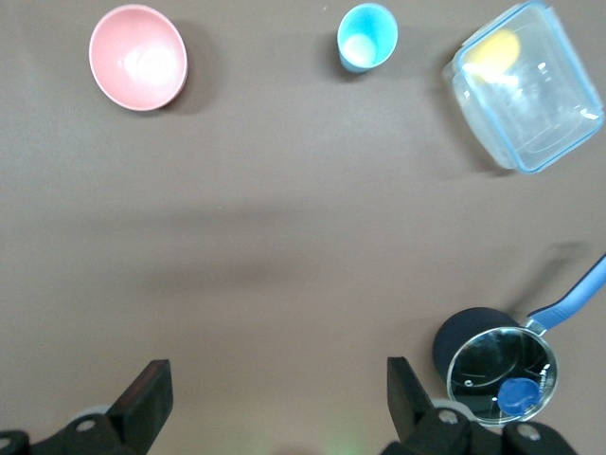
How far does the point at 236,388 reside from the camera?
26.13 inches

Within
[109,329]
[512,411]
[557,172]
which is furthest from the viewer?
[109,329]

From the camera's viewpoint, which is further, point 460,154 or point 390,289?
point 390,289

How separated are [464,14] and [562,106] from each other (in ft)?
0.648

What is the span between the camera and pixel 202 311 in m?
0.633

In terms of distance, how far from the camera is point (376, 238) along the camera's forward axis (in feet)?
1.990

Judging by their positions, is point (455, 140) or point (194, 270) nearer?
point (455, 140)

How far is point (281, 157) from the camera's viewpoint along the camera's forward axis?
1.906ft

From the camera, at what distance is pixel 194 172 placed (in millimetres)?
586

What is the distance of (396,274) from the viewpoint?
2.032 feet

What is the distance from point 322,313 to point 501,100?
1.397 feet

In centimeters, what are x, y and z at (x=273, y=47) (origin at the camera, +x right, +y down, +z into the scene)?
(-4.8, -27.2, 54.8)

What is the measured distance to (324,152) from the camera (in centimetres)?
57.9

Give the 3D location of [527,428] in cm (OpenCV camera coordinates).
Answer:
(5.8, 5.2, 9.5)

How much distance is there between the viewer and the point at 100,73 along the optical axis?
0.524 m

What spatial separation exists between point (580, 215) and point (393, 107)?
0.360 metres

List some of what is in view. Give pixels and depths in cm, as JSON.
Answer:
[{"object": "lidded pot", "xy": [497, 365], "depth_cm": 61.4}]

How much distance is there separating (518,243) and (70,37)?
2.549ft
